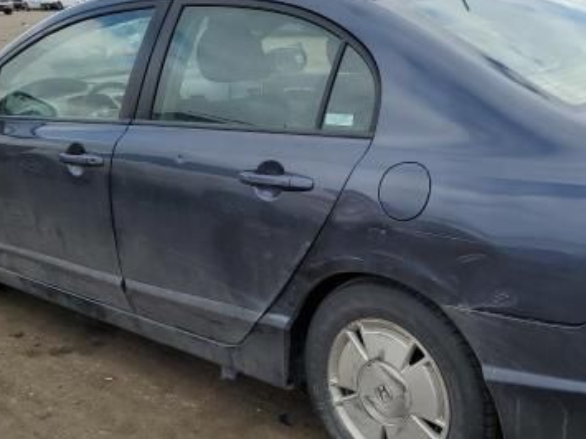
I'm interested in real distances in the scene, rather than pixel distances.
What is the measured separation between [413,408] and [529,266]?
0.67m

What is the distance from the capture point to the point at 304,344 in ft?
9.70

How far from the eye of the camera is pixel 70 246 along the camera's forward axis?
377 cm

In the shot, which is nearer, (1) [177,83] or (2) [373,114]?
(2) [373,114]

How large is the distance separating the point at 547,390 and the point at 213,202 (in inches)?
52.4

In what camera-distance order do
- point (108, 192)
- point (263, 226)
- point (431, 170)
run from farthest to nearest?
point (108, 192), point (263, 226), point (431, 170)

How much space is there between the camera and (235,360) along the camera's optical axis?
316cm

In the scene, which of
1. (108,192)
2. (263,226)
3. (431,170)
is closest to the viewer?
(431,170)

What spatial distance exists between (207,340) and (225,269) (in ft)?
1.14

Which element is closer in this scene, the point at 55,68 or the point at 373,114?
the point at 373,114

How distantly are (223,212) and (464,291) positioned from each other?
3.24ft

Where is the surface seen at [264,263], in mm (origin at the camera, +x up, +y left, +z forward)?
(-146, 92, 2888)

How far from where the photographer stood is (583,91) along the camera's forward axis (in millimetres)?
2542

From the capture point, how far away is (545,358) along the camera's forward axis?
2218mm

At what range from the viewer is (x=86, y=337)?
4.28 metres

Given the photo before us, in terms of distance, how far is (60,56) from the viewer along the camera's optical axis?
3.91 metres

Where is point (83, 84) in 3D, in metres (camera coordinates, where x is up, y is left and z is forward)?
(0.56, 0.88, 3.75)

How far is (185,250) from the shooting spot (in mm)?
3181

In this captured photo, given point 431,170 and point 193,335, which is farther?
point 193,335

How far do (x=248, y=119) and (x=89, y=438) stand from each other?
136 centimetres

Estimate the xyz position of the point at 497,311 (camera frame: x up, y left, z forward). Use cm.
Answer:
(-25, -55, 227)

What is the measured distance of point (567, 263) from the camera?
2129mm

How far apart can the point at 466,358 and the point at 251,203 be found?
2.96 ft
